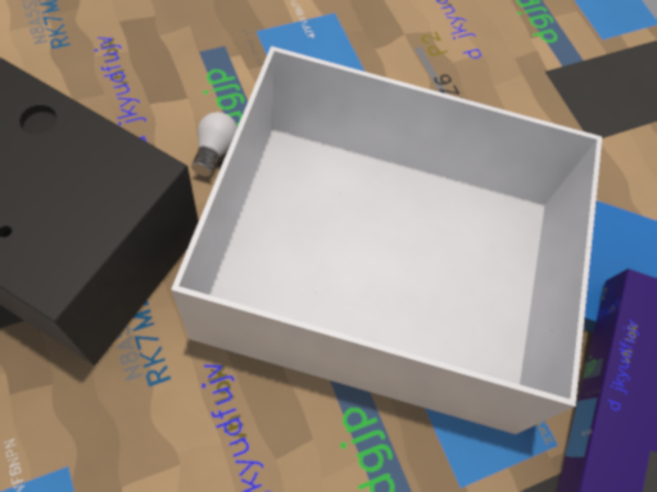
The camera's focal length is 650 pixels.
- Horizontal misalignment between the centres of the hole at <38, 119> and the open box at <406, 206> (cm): 17 cm
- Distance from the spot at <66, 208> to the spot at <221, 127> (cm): 11 cm
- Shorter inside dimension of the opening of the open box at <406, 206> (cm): 13 cm
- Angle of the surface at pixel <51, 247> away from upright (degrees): 90°
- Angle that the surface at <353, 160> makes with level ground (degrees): 0°
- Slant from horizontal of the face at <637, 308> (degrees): 8°
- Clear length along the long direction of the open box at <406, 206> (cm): 16 cm
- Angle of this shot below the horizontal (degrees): 64°
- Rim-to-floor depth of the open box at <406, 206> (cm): 7 cm
